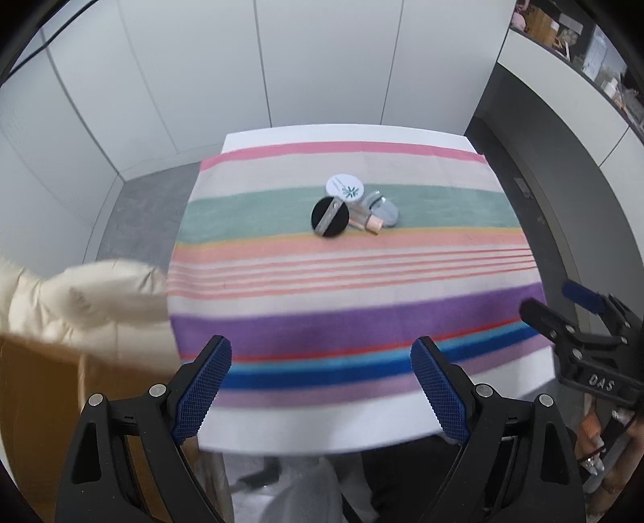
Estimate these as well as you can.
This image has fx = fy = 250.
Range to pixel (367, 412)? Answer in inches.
9.8 inches.
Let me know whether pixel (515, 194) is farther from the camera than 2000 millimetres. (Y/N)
N.
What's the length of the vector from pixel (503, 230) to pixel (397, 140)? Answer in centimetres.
26.6 centimetres.
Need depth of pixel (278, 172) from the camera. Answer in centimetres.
38.0 centimetres.
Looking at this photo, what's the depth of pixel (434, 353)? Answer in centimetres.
9.4 centimetres.
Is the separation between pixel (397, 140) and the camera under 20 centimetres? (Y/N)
N.
